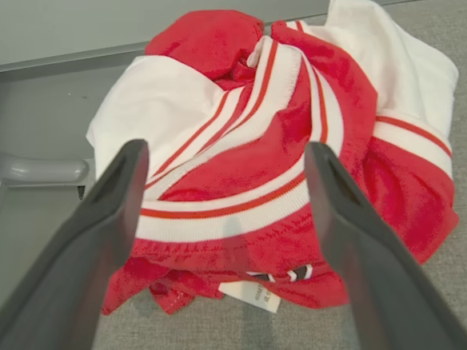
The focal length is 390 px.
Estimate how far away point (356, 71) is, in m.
0.21
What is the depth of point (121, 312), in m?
0.22
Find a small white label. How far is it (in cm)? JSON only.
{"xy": [251, 293], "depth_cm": 19.6}
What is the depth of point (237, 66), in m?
0.24
